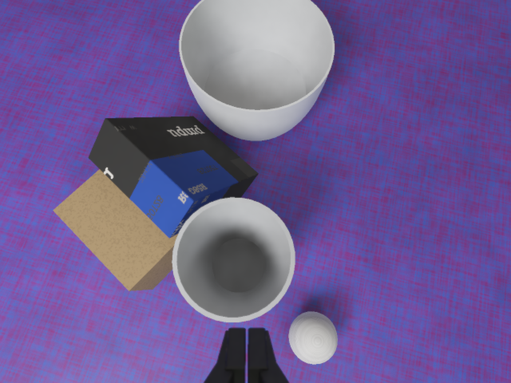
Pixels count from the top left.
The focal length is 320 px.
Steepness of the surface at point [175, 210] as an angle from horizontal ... 38 deg
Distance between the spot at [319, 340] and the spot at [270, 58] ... 0.307 meters
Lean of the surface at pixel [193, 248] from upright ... 7 deg
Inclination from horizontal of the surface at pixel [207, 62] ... 75 deg
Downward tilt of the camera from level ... 74 deg
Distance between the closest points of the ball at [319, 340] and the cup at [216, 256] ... 0.039 meters
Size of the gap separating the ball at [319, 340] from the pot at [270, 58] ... 0.173 meters
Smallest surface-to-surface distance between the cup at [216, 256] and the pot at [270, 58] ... 0.084 meters
